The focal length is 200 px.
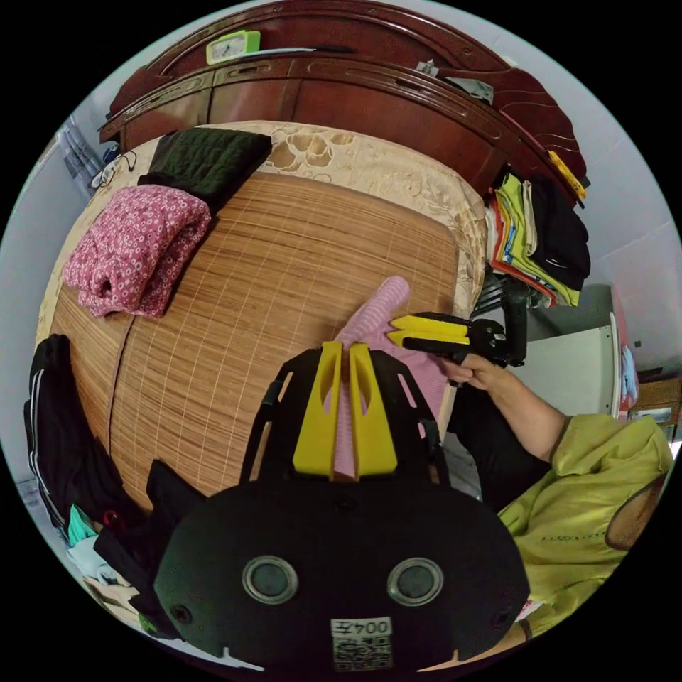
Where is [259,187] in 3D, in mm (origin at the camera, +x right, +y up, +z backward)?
(-359, 689, -653)

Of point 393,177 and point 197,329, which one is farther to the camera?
point 393,177

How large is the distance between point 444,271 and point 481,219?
1.501 ft

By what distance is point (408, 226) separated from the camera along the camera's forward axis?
28.56 inches

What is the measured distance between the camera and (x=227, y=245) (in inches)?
23.75

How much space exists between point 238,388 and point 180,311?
347 millimetres

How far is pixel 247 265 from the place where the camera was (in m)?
0.61

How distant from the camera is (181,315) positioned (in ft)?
1.79

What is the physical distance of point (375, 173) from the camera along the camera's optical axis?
71.2 centimetres

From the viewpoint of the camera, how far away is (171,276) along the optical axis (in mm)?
490

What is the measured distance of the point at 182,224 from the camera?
0.43 metres

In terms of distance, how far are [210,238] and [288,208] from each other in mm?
323

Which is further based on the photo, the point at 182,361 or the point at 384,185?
the point at 384,185

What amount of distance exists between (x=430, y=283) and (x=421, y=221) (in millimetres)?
313

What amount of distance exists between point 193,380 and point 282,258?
497 millimetres

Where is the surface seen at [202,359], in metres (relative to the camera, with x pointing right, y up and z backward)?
(-0.442, -0.038, -0.539)

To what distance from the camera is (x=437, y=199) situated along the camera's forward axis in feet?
2.41

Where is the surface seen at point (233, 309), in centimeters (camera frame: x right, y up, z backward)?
(-35.2, 12.3, -57.9)

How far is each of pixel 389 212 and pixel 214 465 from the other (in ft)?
3.79

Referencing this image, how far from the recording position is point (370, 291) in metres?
0.66
